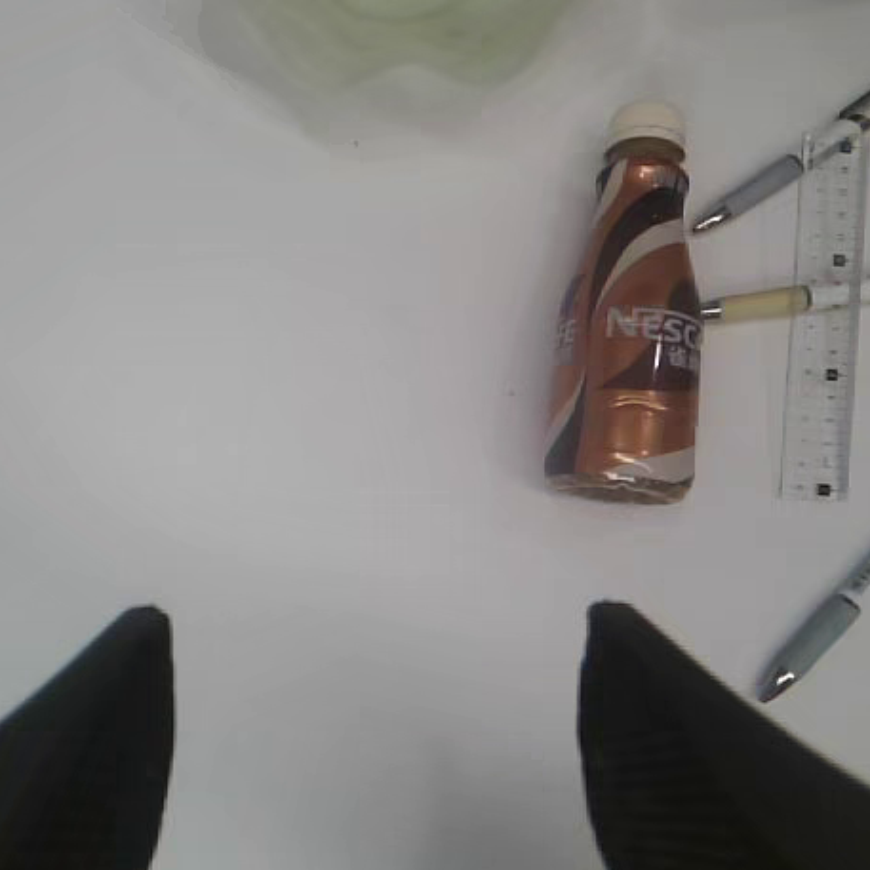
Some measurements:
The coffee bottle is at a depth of 35.7cm.
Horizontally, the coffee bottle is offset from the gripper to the right.
